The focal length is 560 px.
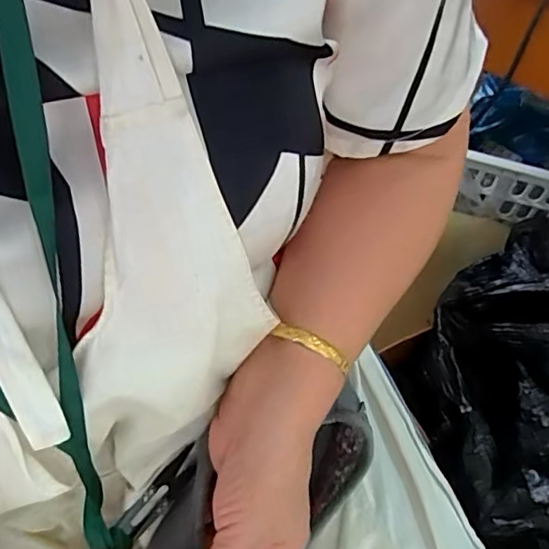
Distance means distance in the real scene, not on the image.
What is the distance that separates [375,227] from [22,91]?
209mm

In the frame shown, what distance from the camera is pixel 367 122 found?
301 mm

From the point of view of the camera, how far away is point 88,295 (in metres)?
0.230

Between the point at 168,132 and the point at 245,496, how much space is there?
0.614 ft

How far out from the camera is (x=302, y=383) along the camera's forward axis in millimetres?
306

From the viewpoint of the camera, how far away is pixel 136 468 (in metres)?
0.326

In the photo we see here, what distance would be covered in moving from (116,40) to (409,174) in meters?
0.202

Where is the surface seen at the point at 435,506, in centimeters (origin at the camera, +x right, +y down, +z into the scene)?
(11.2, 16.1, 37.2)

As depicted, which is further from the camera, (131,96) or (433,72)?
(433,72)

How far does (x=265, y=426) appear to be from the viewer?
0.294 m

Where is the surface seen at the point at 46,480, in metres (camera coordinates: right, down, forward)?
(-0.106, 0.097, 0.258)

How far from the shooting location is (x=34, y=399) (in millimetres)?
241

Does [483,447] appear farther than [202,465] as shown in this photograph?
Yes

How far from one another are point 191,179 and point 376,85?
12.2 centimetres

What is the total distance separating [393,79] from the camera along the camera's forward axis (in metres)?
0.283

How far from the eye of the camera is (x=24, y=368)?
23.4 cm

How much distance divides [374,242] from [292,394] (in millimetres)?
103

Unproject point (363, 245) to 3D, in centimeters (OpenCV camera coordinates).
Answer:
(5.3, -1.5, 33.5)

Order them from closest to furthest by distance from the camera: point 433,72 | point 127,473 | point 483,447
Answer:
point 433,72
point 127,473
point 483,447

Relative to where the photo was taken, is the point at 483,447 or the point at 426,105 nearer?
the point at 426,105

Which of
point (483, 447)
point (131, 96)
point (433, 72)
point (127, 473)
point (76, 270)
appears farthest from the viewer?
point (483, 447)

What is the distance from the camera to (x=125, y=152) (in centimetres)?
19.1
